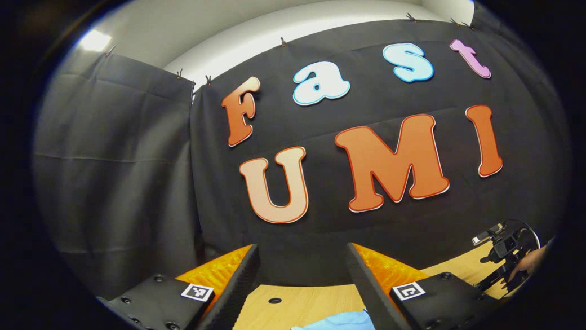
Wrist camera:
* **range to the point at [386, 57]:** 0.576 m.
* **camera-to-point at [229, 36] distance:** 1.186 m.
* **distance between the point at [346, 283] and the point at [354, 64]:** 1.085 m.
* **closer to viewer the point at [161, 159] vs the point at [354, 64]:** The point at [354, 64].
* **the point at [386, 57]–the point at [229, 36] distance:** 1.430 m.
* **distance camera to the point at [346, 283]:** 0.592 m.
